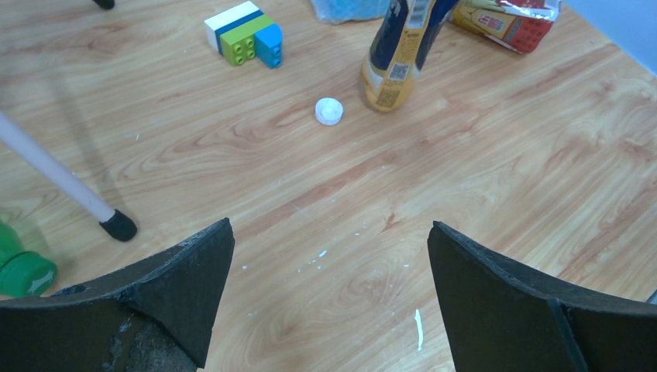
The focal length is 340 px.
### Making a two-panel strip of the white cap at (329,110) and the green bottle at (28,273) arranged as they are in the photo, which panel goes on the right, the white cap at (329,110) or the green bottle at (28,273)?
The white cap

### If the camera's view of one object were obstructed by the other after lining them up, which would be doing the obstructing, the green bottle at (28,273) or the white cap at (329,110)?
The green bottle

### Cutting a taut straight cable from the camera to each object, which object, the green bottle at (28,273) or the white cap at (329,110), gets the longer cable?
The white cap

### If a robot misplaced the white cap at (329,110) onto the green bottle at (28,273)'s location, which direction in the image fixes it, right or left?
Right

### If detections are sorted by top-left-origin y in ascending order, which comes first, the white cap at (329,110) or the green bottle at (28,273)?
The white cap

